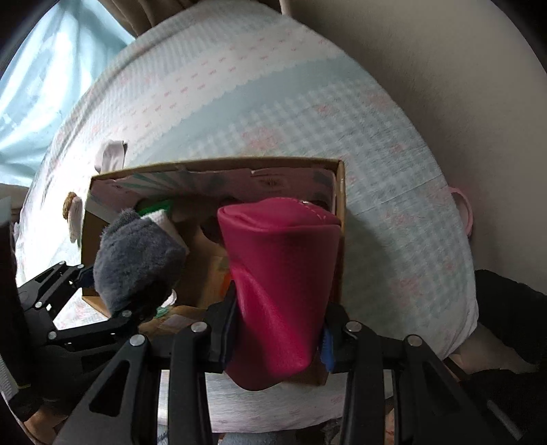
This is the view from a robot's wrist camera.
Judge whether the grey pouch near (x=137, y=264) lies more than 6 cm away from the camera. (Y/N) Y.
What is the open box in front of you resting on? A pale, patterned cloth
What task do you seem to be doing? Moving items into or out of a box
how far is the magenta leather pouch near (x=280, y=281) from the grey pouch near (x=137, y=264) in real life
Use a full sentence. Taking depth into account, the grey pouch near (x=137, y=264) and the magenta leather pouch near (x=280, y=281) are 10.3 cm apart.
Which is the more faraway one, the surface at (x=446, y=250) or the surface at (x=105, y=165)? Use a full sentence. In this photo, of the surface at (x=446, y=250) and the surface at (x=105, y=165), the more distant one is the surface at (x=105, y=165).
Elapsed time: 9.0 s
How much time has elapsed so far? 9.0 seconds
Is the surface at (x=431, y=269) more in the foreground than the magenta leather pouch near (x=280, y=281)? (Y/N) N.
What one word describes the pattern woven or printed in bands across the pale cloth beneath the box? Checkered
